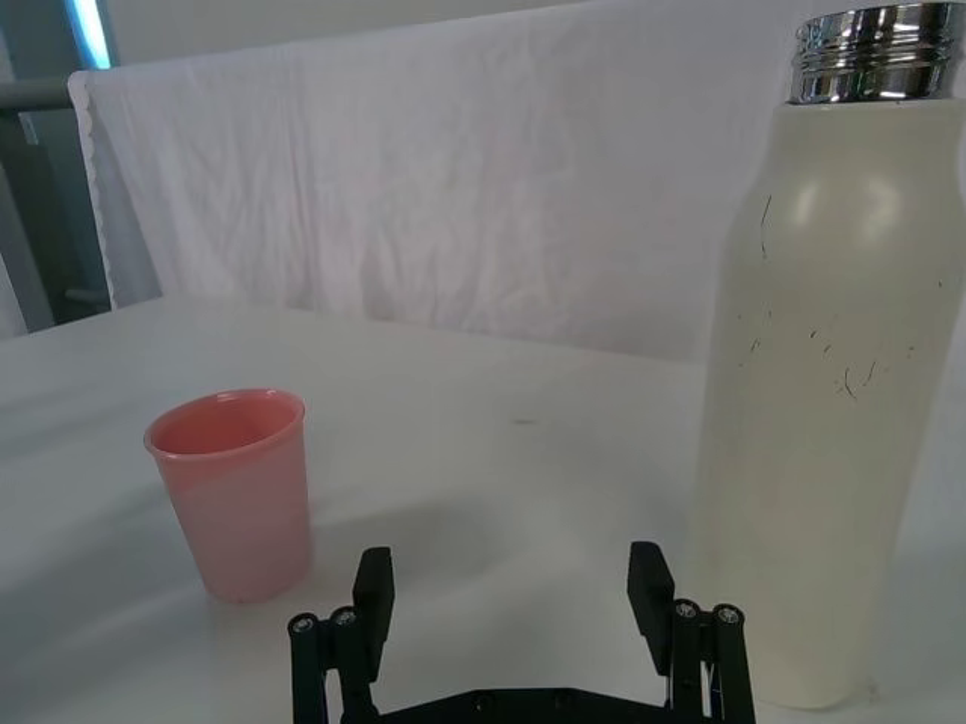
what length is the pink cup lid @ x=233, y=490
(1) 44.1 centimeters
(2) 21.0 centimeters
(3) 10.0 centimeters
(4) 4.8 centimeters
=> (3)
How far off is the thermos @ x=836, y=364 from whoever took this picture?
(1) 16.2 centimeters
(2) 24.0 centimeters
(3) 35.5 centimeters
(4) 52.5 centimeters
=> (1)
